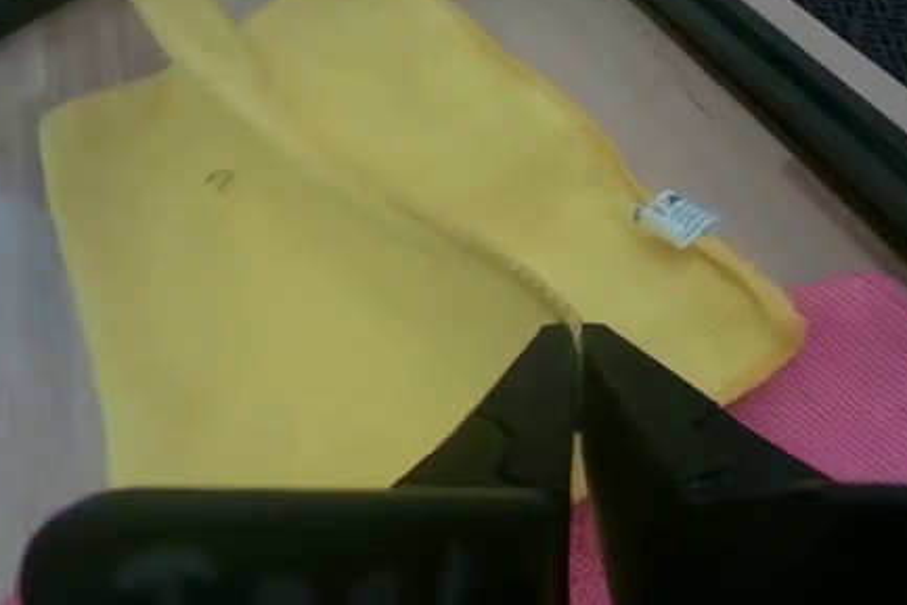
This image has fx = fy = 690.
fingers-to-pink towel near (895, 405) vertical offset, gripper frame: 1.9 in down
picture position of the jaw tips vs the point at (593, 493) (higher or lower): higher
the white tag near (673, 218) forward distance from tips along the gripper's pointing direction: 4.3 in
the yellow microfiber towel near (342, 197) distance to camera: 10.4 in
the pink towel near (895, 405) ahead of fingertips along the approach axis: 2.1 in
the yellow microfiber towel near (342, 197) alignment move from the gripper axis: 2.9 in left; 1.0 in down
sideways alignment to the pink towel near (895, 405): 3.6 in right
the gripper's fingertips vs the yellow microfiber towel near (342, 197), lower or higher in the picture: lower
